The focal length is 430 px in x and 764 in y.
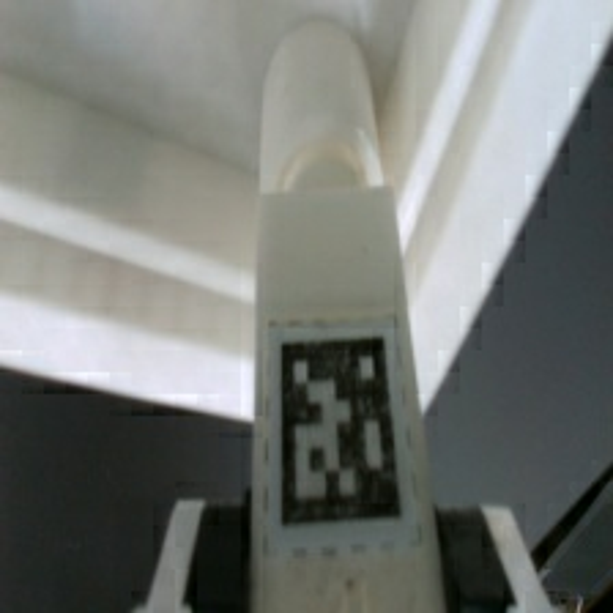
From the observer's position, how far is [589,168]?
0.491 ft

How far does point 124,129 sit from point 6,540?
197 mm

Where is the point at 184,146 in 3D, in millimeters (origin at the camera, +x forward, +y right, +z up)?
(135, -39, 27)

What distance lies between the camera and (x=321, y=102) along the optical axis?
94 millimetres

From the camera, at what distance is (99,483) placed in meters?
0.224

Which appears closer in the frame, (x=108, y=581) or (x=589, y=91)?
(x=589, y=91)

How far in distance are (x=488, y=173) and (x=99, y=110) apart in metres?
0.109

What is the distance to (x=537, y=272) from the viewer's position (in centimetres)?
17.1

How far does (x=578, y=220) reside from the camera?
0.524ft

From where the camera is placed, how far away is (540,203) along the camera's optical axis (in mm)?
156

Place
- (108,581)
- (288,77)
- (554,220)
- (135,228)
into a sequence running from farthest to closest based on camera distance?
1. (108,581)
2. (554,220)
3. (135,228)
4. (288,77)

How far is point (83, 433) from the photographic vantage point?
0.204 metres

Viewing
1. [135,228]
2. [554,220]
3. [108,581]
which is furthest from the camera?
[108,581]

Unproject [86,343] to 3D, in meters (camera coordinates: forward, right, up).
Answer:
(0.132, -0.068, -0.007)

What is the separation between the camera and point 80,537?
24.9cm

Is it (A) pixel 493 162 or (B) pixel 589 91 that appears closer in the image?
(A) pixel 493 162

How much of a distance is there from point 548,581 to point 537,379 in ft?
3.113

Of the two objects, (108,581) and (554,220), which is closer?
(554,220)

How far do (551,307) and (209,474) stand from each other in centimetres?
16.7

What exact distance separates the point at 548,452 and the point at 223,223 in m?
0.191

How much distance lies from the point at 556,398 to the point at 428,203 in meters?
0.132

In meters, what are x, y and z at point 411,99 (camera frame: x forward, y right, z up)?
(0.120, 0.028, 0.032)

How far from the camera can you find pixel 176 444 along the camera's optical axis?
0.212m
